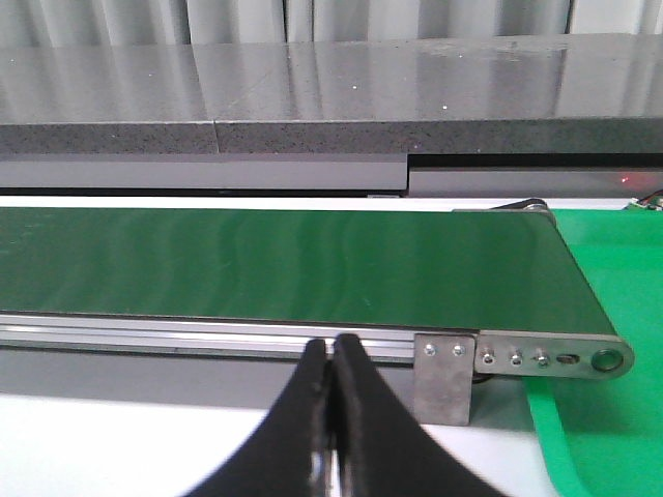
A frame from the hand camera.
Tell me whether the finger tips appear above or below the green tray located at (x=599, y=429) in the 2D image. Above
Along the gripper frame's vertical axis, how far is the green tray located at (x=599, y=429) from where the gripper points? Down by 143mm
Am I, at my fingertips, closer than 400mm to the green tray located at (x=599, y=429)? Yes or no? Yes
